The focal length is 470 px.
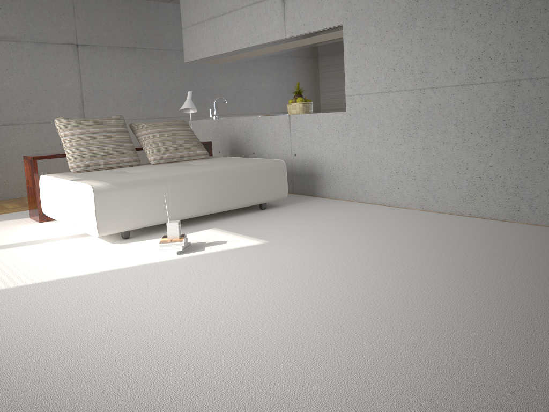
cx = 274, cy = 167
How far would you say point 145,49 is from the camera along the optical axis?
8.31 metres

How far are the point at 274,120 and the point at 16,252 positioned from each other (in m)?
3.42

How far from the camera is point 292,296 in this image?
2629mm

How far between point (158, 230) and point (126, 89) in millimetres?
4433

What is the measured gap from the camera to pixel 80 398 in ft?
5.74

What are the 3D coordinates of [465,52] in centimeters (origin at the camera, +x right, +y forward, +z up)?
(169, 418, 102)

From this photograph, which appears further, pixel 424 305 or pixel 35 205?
pixel 35 205

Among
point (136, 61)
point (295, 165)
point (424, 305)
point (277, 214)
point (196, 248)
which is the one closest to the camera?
point (424, 305)

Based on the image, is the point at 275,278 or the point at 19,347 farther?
the point at 275,278

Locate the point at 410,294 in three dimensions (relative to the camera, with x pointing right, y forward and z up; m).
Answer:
(0.74, 2.57, -0.68)

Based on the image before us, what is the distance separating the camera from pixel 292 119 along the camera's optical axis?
598 cm

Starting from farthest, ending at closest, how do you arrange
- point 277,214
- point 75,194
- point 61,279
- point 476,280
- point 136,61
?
point 136,61, point 277,214, point 75,194, point 61,279, point 476,280

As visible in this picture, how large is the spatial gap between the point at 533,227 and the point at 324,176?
241cm

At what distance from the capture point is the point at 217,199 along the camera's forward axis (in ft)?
15.3

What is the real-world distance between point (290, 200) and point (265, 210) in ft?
2.03

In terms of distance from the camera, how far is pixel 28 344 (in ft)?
7.27

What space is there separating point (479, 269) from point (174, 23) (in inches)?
287

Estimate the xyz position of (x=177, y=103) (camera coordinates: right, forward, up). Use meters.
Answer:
(-1.79, 8.76, 1.20)

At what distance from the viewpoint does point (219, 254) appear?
354cm

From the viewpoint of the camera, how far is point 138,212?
4.13 m

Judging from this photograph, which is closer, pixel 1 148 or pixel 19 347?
pixel 19 347

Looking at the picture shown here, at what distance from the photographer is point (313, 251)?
3464mm

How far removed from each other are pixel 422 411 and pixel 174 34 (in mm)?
8136
